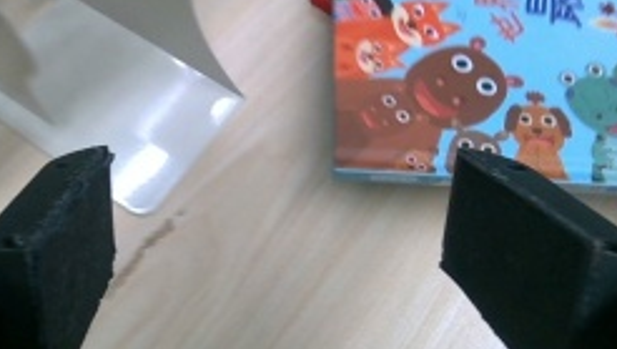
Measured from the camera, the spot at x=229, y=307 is 25.0 cm away.
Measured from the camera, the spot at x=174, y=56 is 29.6 cm away.
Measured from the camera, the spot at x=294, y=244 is 26.4 cm away.
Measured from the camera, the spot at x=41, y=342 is 6.8 cm away.
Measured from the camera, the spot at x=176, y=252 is 25.7 cm away.
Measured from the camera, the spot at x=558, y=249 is 8.0 cm away.
